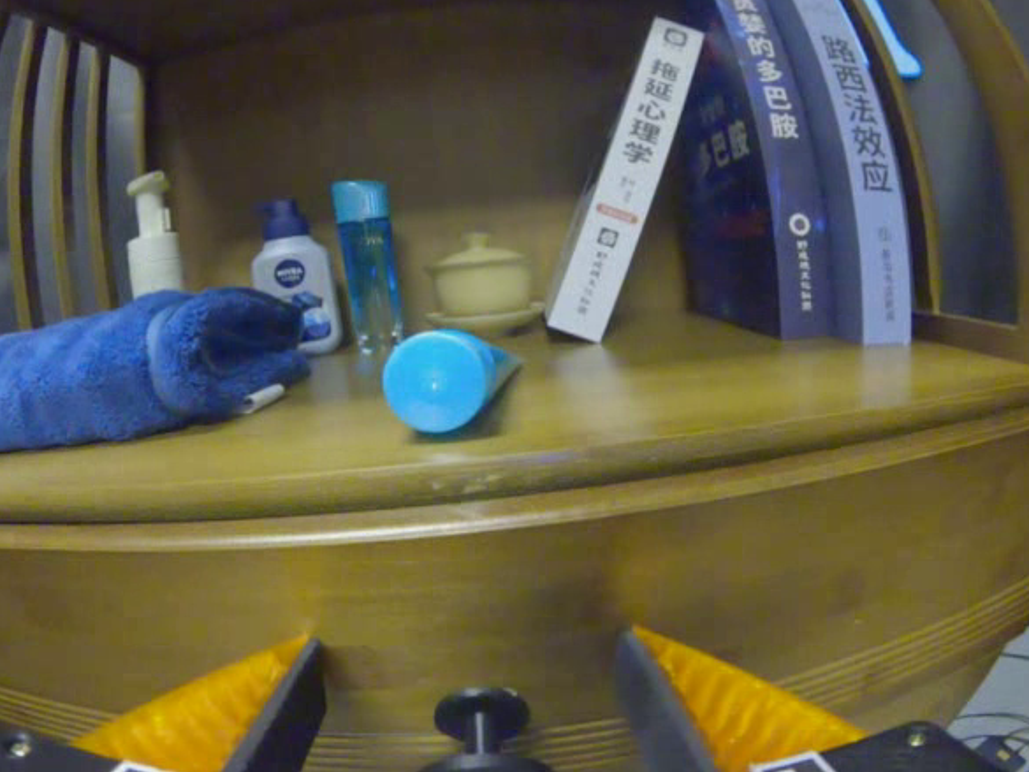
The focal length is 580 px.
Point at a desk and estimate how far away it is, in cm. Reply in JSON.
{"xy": [743, 408], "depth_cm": 17.0}
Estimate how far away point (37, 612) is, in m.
0.142
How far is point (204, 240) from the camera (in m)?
0.461
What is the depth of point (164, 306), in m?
0.219
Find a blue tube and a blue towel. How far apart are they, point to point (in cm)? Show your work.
Blue tube: pixel (442, 382), depth: about 16.9 cm
Blue towel: pixel (109, 371), depth: about 19.9 cm
Offset in the image plane: about 13.8 cm
Depth offset = 19.9 - 16.9 = 3.0 cm
Straight-line distance = sqrt(offset in the image plane^2 + depth offset^2) = sqrt(13.8^2 + 3.0^2) = 14.1 cm
